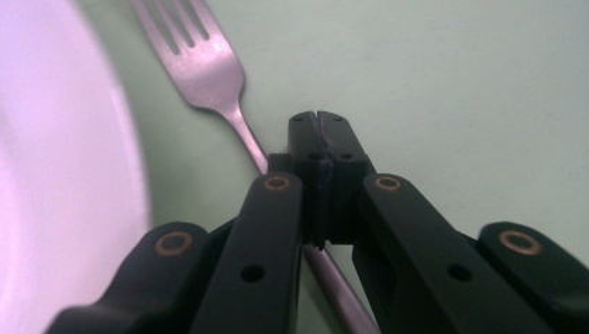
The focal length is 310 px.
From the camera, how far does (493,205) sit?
122mm

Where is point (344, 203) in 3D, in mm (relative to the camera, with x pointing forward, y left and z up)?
(84, -14, -10)

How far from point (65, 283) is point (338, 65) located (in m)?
0.110

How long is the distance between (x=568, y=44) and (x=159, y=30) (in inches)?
6.61

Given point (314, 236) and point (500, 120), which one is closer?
point (314, 236)

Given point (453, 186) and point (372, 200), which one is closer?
point (372, 200)

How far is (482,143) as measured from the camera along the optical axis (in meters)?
0.123

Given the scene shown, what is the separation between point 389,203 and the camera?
0.234 ft

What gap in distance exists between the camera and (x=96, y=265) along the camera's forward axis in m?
0.074

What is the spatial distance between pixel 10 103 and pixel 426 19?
0.142m

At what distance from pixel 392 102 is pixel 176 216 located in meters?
0.091

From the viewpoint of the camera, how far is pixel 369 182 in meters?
0.079

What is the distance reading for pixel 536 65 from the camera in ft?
0.421

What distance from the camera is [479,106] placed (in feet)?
0.407

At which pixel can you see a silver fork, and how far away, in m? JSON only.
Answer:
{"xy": [207, 65], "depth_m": 0.110}

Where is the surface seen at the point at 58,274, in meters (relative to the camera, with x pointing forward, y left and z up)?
(0.076, 0.060, -0.027)

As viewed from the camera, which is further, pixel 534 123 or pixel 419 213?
pixel 534 123

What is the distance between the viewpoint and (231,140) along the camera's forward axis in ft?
0.360
